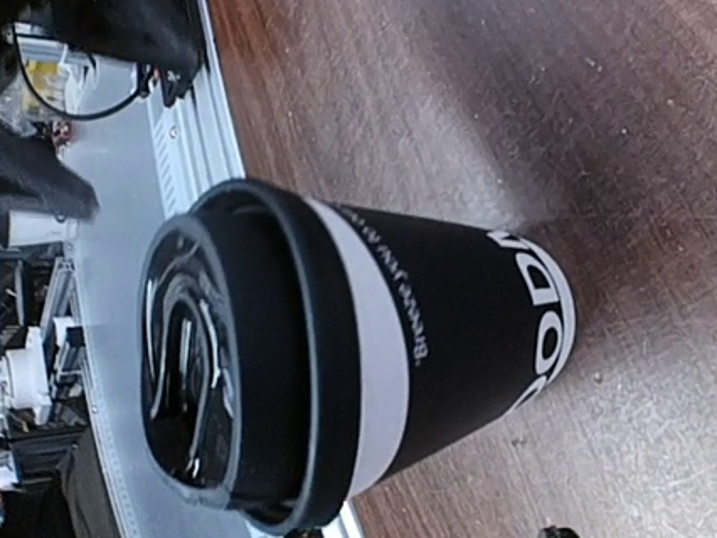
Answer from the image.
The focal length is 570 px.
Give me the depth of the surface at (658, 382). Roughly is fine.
16 centimetres.
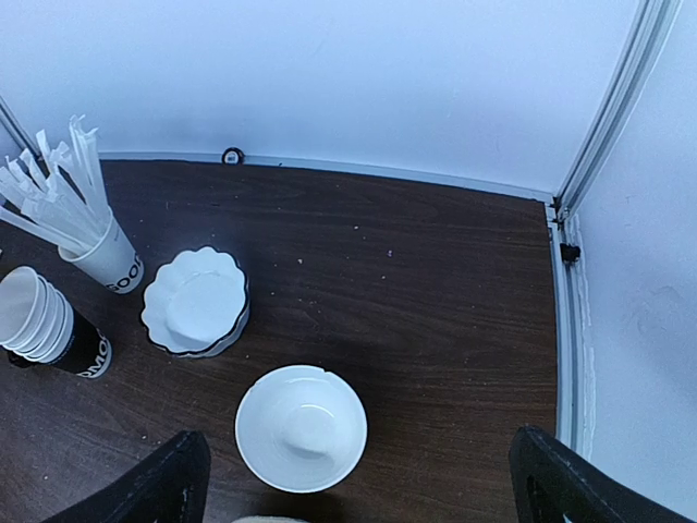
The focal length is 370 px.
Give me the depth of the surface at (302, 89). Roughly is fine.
48 centimetres.
